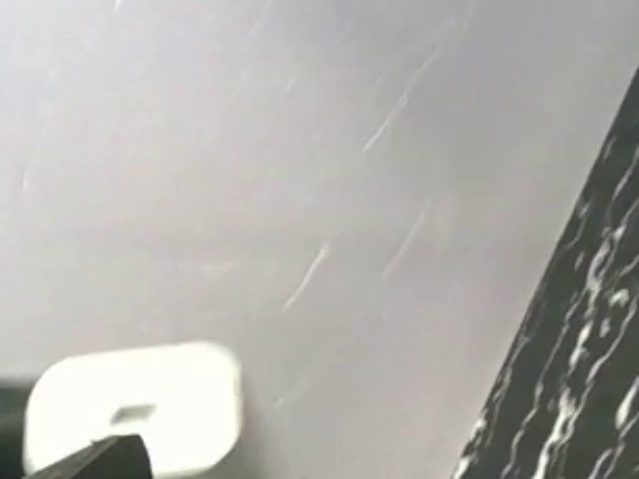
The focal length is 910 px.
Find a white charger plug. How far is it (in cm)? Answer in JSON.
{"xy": [159, 392], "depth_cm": 18.8}
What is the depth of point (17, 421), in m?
0.22
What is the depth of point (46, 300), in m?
0.59
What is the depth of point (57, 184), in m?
0.58
